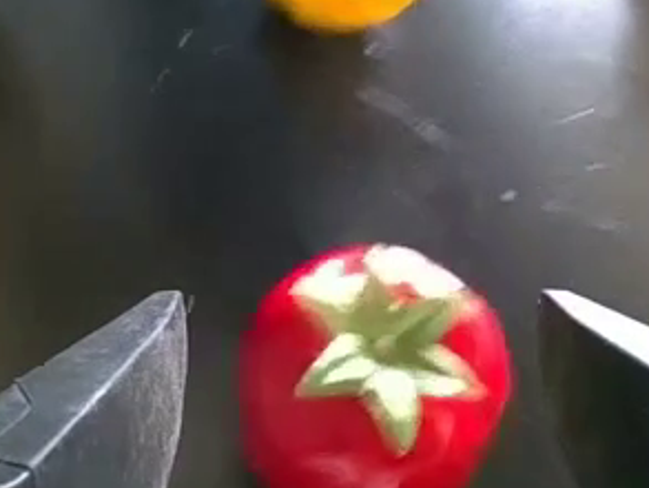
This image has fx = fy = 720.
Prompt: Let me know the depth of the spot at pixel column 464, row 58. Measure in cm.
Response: 29 centimetres.

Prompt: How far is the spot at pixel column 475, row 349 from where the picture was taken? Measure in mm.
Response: Somewhere near 173 millimetres.

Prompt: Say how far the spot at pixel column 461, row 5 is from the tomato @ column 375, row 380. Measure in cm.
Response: Around 21 centimetres.

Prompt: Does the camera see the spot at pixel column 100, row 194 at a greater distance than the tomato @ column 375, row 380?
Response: Yep

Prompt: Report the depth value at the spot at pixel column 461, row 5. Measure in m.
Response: 0.31 metres.

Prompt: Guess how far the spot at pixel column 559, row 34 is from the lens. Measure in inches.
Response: Its depth is about 12 inches.

